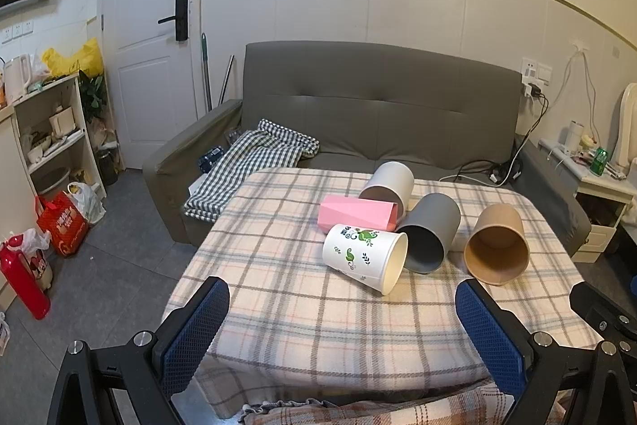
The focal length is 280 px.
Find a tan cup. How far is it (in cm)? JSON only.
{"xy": [495, 249], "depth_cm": 36.7}
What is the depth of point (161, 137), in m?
1.42
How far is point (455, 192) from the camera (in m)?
0.52
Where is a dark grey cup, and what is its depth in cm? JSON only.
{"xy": [430, 227], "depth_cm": 31.0}
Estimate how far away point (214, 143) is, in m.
1.01
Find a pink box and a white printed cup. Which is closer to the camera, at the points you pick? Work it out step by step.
Pink box: at (375, 215), depth ≈ 34.1 cm
White printed cup: at (372, 258), depth ≈ 28.0 cm
Compare the depths: 28.0 < 34.1
Closer to the camera: white printed cup
